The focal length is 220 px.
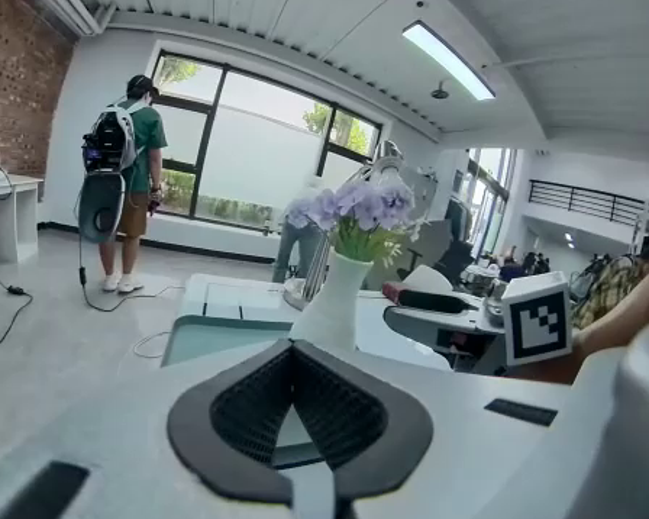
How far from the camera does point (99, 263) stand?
1.470m

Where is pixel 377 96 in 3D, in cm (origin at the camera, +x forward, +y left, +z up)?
(266.6, -84.3, 231.7)

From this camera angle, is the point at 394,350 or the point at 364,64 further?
the point at 364,64

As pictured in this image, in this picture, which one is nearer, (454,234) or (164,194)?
(164,194)

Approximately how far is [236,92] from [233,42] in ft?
2.091

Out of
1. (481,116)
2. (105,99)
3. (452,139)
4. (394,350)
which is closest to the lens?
(394,350)

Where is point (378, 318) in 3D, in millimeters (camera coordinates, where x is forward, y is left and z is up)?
(631, -157, -169)

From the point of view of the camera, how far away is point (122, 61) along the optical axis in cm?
123.4

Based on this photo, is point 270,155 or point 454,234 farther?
point 454,234

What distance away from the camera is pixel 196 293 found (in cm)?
45.2

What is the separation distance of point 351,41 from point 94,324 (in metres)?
3.440

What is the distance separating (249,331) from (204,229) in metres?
2.549

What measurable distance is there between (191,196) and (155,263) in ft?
3.239

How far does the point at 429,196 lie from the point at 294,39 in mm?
2940

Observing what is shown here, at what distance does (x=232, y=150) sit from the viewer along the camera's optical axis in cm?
244.9

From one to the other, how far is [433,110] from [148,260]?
14.442 ft

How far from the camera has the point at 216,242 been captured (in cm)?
261.3

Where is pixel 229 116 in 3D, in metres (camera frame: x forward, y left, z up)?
(2.281, 1.184, 1.836)

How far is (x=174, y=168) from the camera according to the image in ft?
7.208

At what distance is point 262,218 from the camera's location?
2.937 m

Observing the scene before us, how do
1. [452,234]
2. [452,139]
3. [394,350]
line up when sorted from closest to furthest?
[394,350]
[452,139]
[452,234]

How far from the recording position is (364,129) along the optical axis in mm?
3158

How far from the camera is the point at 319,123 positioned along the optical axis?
283.3 centimetres
